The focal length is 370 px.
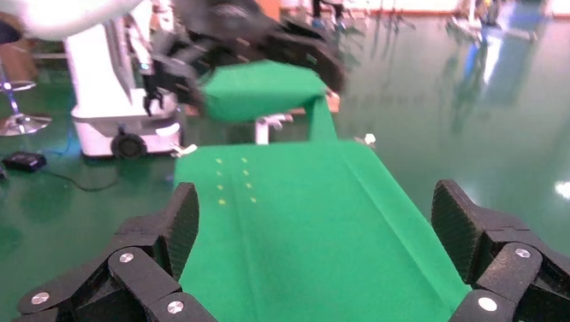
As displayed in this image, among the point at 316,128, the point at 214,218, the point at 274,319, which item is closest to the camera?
the point at 274,319

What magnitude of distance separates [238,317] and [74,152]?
1973mm

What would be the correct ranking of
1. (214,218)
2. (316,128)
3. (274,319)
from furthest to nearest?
1. (316,128)
2. (214,218)
3. (274,319)

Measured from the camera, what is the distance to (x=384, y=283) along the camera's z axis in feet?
2.207

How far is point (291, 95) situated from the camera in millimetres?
1421

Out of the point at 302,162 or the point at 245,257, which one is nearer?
the point at 245,257

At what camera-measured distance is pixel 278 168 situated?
991 mm

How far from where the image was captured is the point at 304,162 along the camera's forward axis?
102.0 centimetres

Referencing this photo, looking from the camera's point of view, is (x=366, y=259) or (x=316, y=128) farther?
(x=316, y=128)

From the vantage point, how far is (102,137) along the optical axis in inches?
75.67

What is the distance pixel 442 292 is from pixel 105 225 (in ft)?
4.780

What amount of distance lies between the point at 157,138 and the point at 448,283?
1649mm

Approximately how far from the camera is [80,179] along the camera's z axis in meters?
1.946

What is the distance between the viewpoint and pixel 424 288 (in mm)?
664

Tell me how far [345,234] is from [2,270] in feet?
4.638

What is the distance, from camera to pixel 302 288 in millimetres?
664

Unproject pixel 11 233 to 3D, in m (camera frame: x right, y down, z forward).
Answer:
(-1.179, 0.314, 1.612)

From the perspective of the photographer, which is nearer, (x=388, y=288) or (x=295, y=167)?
(x=388, y=288)

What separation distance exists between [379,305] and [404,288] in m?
0.064

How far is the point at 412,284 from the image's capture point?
670 mm

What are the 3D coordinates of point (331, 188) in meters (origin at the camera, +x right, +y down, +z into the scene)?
(0.115, 0.068, 0.920)

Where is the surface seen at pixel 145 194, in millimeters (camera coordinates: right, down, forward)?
(-677, 163, 1815)

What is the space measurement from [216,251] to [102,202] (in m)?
1.274
